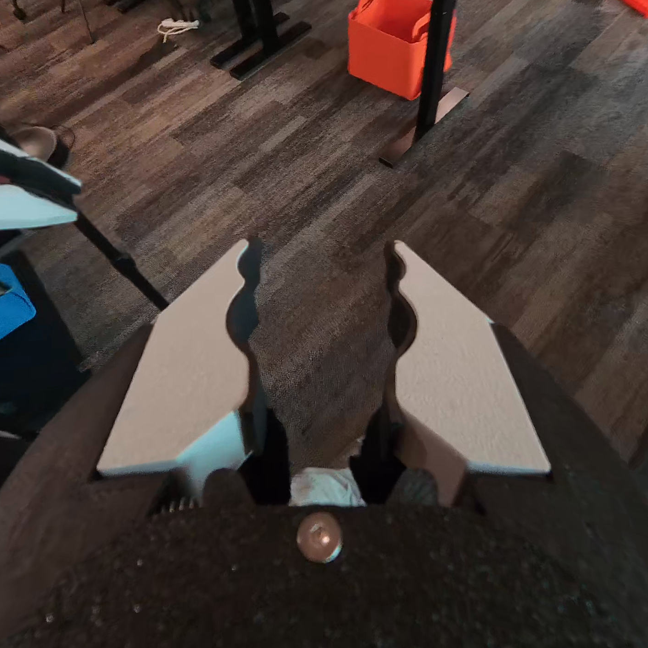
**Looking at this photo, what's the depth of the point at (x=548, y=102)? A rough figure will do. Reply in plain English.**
The point at (x=548, y=102) sits 155 cm from the camera.

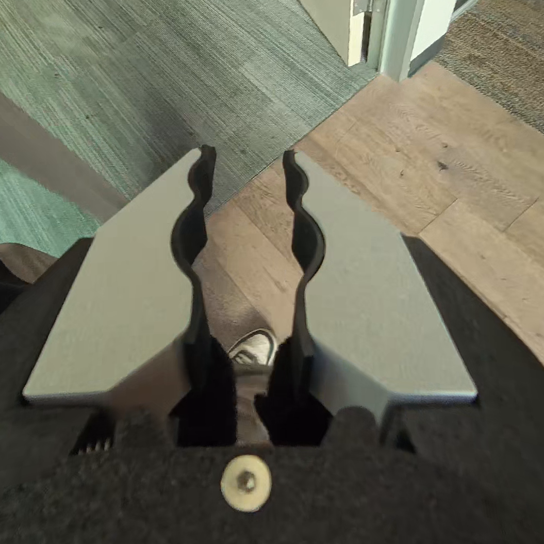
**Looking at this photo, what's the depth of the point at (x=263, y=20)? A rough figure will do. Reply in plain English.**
The point at (x=263, y=20) sits 150 cm from the camera.

